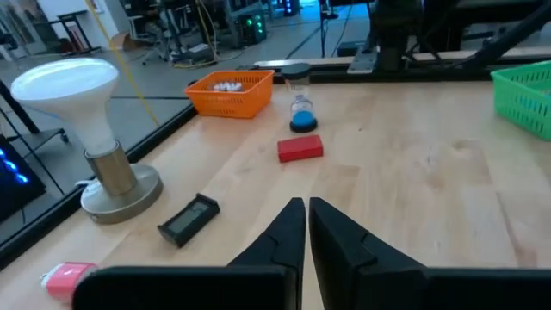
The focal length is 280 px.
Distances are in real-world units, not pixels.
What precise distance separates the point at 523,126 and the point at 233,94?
1.393 feet

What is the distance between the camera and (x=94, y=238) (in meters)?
0.321

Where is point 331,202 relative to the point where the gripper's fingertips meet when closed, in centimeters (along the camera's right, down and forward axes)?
(4.9, 3.1, 19.9)

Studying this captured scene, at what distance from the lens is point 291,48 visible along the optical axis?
3.635m

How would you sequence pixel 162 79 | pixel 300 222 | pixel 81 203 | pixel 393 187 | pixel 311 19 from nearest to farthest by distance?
pixel 300 222 → pixel 393 187 → pixel 81 203 → pixel 162 79 → pixel 311 19

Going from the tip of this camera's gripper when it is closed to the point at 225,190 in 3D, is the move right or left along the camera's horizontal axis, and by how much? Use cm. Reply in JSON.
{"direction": "left", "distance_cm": 7.7}

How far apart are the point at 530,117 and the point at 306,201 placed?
0.979 feet

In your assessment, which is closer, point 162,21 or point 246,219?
point 246,219

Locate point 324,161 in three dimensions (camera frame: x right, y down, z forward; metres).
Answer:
(0.062, 0.005, 0.374)

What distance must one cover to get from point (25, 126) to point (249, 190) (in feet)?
10.619

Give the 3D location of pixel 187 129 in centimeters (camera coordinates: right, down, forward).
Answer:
(-17.1, -5.3, 52.6)

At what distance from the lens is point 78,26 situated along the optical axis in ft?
15.112

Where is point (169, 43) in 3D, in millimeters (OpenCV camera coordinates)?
(-1683, -1770, 4297)

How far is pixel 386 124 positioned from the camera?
42.4cm

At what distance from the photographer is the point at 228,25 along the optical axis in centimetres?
416.4

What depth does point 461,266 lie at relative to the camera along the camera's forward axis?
0.740ft

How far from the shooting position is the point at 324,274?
83 millimetres

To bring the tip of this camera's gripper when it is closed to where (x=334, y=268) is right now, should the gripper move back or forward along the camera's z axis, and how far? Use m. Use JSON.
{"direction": "back", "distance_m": 0.036}

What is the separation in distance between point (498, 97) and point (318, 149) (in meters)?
0.262

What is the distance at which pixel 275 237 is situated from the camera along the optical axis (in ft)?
0.235

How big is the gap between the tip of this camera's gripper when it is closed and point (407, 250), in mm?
183

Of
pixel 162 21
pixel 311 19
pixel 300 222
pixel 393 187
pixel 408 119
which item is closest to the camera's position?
pixel 300 222

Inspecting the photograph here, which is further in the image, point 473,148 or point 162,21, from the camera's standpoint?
point 162,21

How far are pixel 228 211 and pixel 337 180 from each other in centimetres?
13.5

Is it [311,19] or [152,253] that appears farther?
[311,19]

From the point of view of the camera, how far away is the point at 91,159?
321mm

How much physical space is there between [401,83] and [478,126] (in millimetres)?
189
